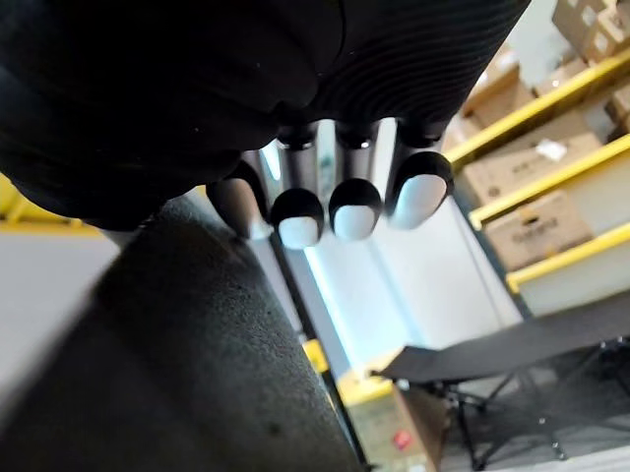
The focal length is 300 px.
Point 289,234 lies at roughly 12 centimeters from the camera.
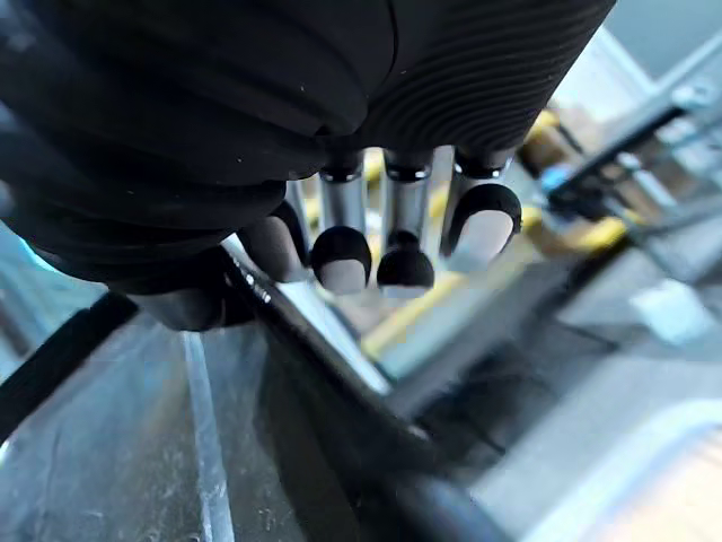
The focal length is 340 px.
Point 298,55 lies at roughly 5 centimeters from the camera.
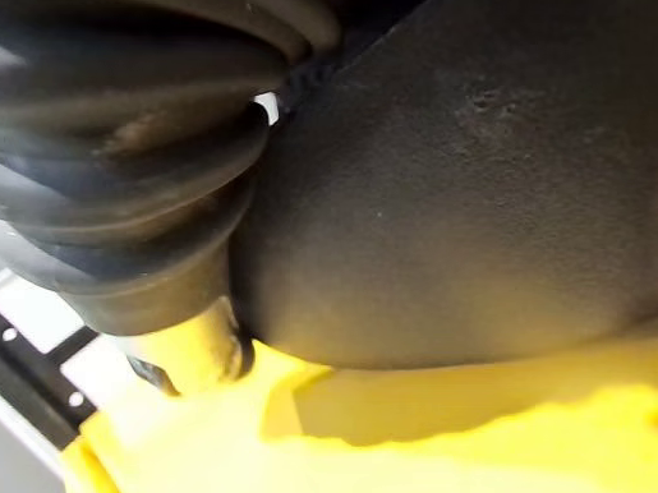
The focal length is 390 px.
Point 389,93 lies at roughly 7 centimeters from the camera.
